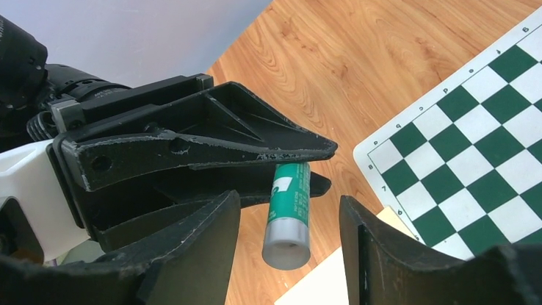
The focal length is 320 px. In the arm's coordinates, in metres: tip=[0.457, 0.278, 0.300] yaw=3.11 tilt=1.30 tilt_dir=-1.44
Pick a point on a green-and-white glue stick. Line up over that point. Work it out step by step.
Green-and-white glue stick: at (287, 242)
Going straight down, the gripper lands at: (288, 198)
Offset right in the picture ≈ 0.007 m
Offset up in the picture ≈ -0.022 m
Picture right, in the arm's axes = (cos(yaw), sin(yaw)) = (cos(3.11), sin(3.11)) = (-1.000, 0.032)
Picture up, in the arm's axes = (-sin(yaw), cos(yaw)) = (-0.032, -1.000)
Move = offset right × picture right + offset up × picture up = 0.007 × (-1.000, 0.032) + (-0.022) × (-0.032, -1.000) = (-0.006, 0.022) m
New position = tip + move = (0.457, 0.278) + (-0.006, 0.022) = (0.451, 0.300) m
Length of the move = √((-0.006)² + 0.022²) = 0.023 m
Lined up before the move (within 0.02 m)? 0.023 ≥ 0.02, so no
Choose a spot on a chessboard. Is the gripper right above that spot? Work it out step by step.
Chessboard: at (488, 164)
Going straight down, the gripper lands at: (288, 198)
Offset right in the picture ≈ 0.093 m
Offset up in the picture ≈ 0.090 m
Picture right, in the arm's axes = (cos(yaw), sin(yaw)) = (cos(3.11), sin(3.11)) = (-1.000, 0.032)
Picture up, in the arm's axes = (-sin(yaw), cos(yaw)) = (-0.032, -1.000)
Move = offset right × picture right + offset up × picture up = 0.093 × (-1.000, 0.032) + 0.090 × (-0.032, -1.000) = (-0.096, -0.087) m
New position = tip + move = (0.457, 0.278) + (-0.096, -0.087) = (0.361, 0.191) m
Length of the move = √((-0.096)² + (-0.087)²) = 0.130 m
Lined up (within 0.02 m)? 0.130 ≥ 0.02, so no
